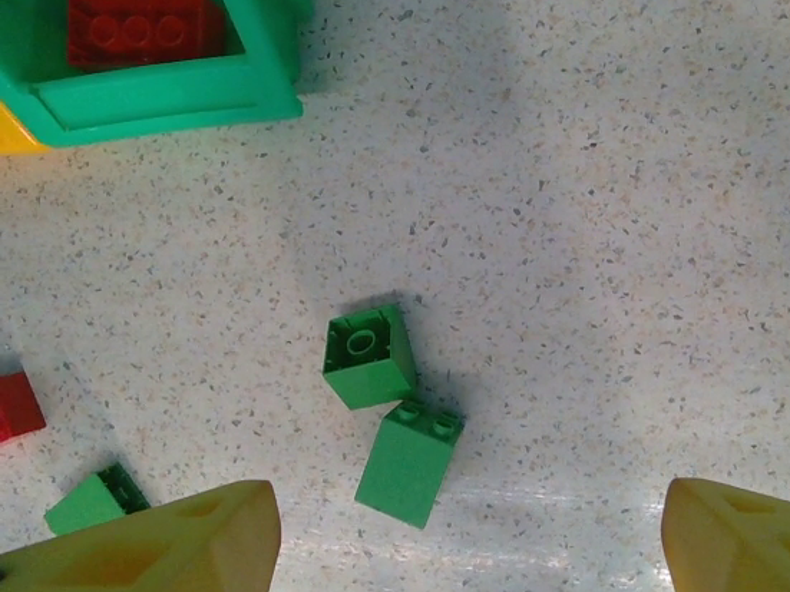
1. Sliding the small bright green one-stud brick at pixel (106, 495) straight sideways out of the frame, which way is the longer trip, left or right?
Right.
2. On the horizontal interval spanning the centers of the small bright green one-stud brick at pixel (106, 495) and the green lego at pixel (416, 437), which end, right or left, is the green lego at pixel (416, 437) at?
Right.
